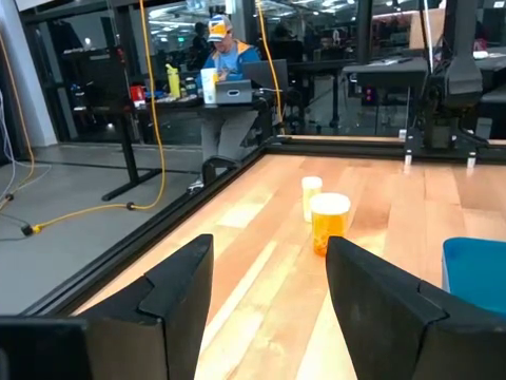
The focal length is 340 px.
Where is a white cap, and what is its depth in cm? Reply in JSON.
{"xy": [330, 204], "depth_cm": 39.0}
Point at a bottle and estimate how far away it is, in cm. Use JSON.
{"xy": [173, 75], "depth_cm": 240.2}
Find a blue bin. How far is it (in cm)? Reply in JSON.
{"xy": [499, 273], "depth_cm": 29.3}
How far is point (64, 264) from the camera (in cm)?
205.1
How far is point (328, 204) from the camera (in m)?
0.391
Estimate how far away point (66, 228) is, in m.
2.515
